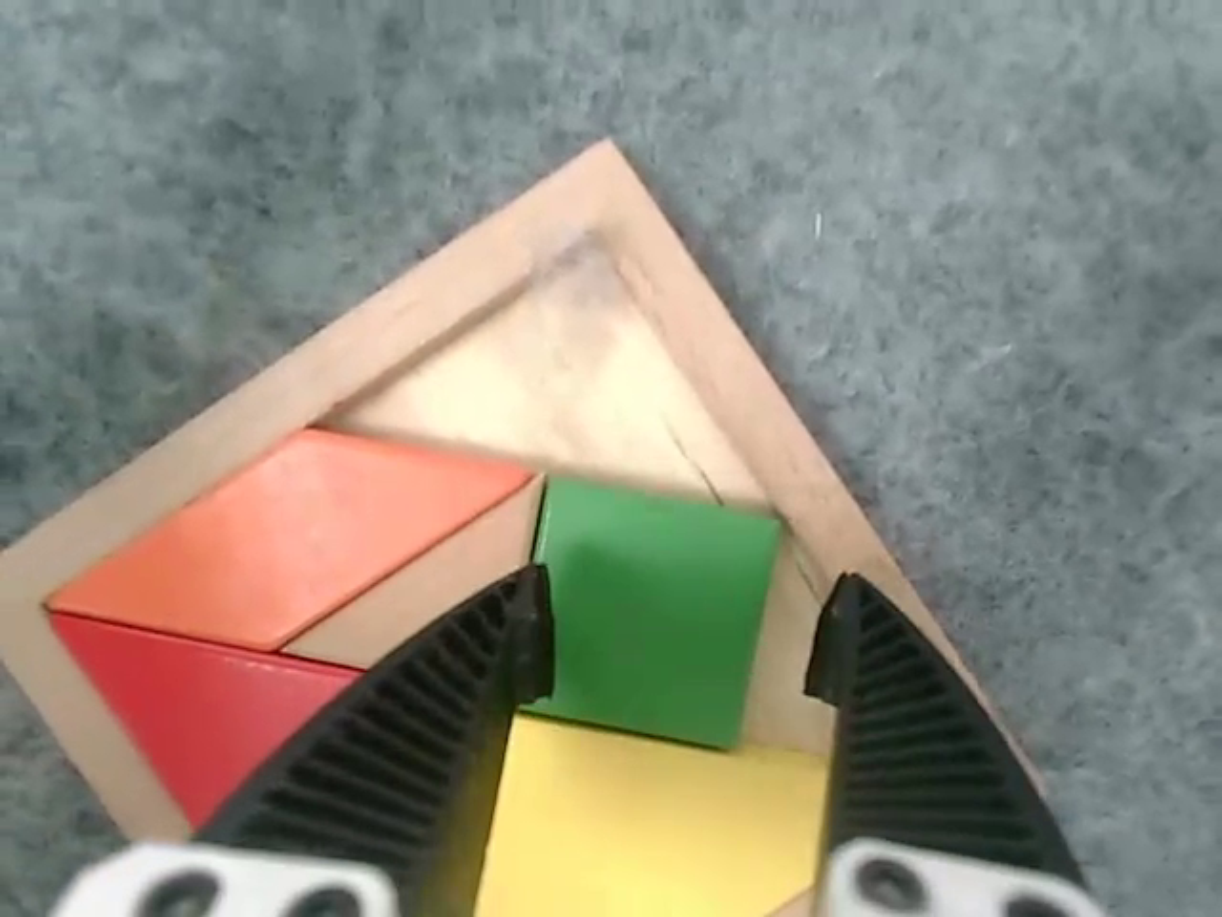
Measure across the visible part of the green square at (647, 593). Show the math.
True span: about 4.1 cm
Edge pixels: (623, 730), (666, 495)
Apparent span = sqrt((666 - 623)^2 + (730 - 495)^2) = 239 px
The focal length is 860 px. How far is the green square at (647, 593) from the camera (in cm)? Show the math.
Distance from the camera = focal length * true span / apparent span = 860 * 4.1 / 239 = 14.8 cm
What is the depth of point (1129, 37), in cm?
15.4
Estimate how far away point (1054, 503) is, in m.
0.156
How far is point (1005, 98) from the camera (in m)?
0.155
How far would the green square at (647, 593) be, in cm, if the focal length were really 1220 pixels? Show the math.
Distance from the camera = focal length * true span / apparent span = 1220 * 4.1 / 239 = 20.9 cm
